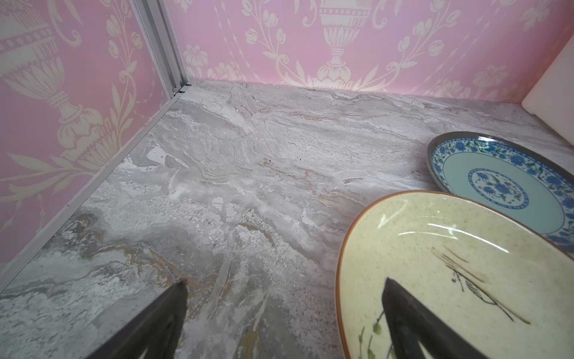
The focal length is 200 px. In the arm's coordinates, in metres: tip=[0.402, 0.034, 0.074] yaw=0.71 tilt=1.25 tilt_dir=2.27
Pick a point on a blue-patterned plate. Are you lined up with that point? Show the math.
Blue-patterned plate: at (481, 167)
Where the gripper would land if lowered straight down: (279, 324)
Error right in the image: about 0.241 m
Error up in the image: about 0.142 m
Image right, in the arm's axes = (cos(yaw), sin(yaw)) = (cos(0.71), sin(0.71)) = (0.758, 0.652)
Image up, in the arm's axes = (-sin(yaw), cos(yaw)) = (-0.652, 0.758)
Move = error right * image right + error up * image up = 0.241 * (0.758, 0.652) + 0.142 * (-0.652, 0.758) = (0.090, 0.265) m
Target = tip + move = (0.402, 0.034) + (0.090, 0.265) = (0.492, 0.299) m
Length of the move = sqrt(0.090^2 + 0.265^2) = 0.280 m
Lined up (within 0.02 m)? 0.280 >= 0.02, so no
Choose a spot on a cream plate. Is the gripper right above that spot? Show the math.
Cream plate: at (489, 275)
Where the gripper would land if lowered straight down: (279, 324)
Error right in the image: about 0.164 m
Error up in the image: about 0.027 m
Image right, in the arm's axes = (cos(yaw), sin(yaw)) = (cos(0.71), sin(0.71)) = (0.758, 0.652)
Image up, in the arm's axes = (-sin(yaw), cos(yaw)) = (-0.652, 0.758)
Move = error right * image right + error up * image up = 0.164 * (0.758, 0.652) + 0.027 * (-0.652, 0.758) = (0.107, 0.127) m
Target = tip + move = (0.402, 0.034) + (0.107, 0.127) = (0.509, 0.161) m
Length of the move = sqrt(0.107^2 + 0.127^2) = 0.166 m
Lined up (within 0.02 m)? 0.166 >= 0.02, so no
